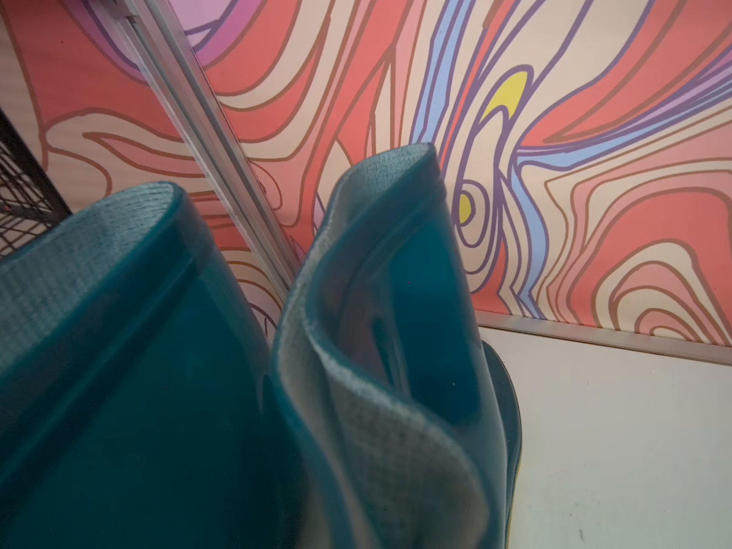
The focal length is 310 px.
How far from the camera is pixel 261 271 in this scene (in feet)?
1.490

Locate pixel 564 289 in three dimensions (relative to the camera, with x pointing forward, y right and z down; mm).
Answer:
(324, 224, 16)

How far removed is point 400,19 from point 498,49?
0.077 meters

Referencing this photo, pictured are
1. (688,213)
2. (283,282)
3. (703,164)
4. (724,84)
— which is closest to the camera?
(724,84)

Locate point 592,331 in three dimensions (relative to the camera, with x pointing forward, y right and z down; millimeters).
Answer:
(328, 260, 61)

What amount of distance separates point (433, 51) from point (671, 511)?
0.376 m

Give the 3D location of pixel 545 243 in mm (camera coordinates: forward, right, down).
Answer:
(299, 186, -30)

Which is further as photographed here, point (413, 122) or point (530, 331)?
point (530, 331)

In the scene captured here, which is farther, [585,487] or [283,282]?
[283,282]

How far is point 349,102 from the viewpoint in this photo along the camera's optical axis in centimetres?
28.8

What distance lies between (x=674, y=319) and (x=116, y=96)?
1.876ft

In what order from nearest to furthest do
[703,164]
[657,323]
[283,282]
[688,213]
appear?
[703,164] < [688,213] < [657,323] < [283,282]

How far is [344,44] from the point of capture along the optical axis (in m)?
0.257

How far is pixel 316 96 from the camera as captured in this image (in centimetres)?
29.6

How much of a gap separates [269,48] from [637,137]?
0.316 m

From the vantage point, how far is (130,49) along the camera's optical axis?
0.946 ft

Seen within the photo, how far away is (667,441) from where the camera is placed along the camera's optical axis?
23.8 cm

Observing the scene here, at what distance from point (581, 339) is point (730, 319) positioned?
0.436 feet

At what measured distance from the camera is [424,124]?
27.4 cm

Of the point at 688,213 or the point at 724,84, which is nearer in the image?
the point at 724,84

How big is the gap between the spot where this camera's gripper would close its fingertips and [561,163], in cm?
26.0

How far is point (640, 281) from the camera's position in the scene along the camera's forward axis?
0.284 metres

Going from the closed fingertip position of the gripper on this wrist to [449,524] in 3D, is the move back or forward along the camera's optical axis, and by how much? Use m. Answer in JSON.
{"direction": "back", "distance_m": 0.040}

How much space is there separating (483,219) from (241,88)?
0.275 metres

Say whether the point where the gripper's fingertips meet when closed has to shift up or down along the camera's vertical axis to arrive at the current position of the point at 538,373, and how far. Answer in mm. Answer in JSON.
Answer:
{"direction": "down", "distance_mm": 47}

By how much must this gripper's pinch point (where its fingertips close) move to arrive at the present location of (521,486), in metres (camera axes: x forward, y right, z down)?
(0.152, 0.121, 0.117)

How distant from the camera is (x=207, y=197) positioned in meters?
0.373
